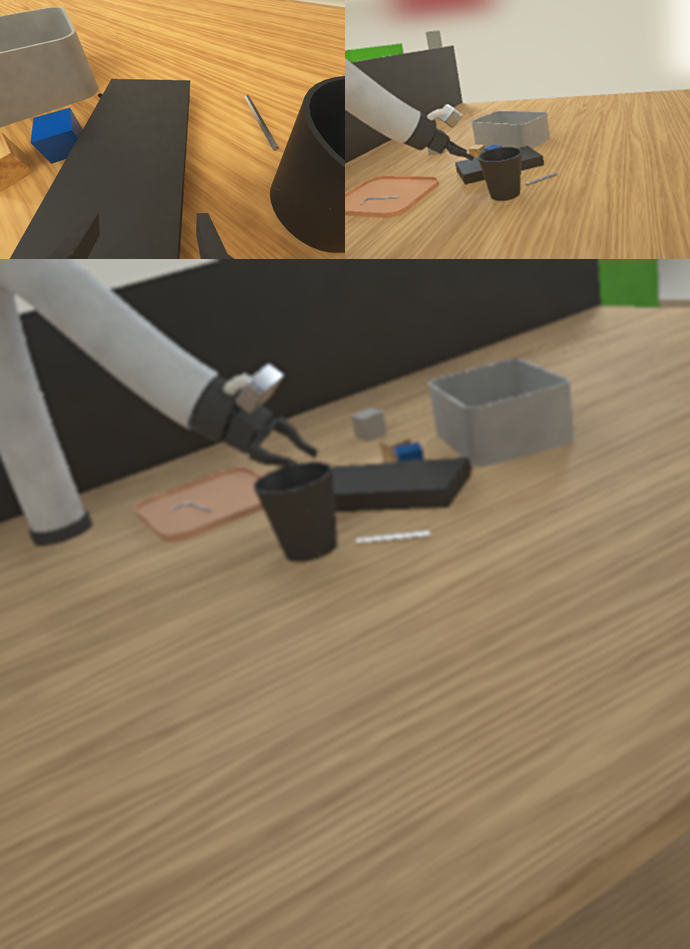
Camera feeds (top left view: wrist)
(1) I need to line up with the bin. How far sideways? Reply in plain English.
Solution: Around 131 millimetres left.
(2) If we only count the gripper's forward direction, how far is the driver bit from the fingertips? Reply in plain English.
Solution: About 122 millimetres.
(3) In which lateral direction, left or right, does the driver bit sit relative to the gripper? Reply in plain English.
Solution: Looks like right.
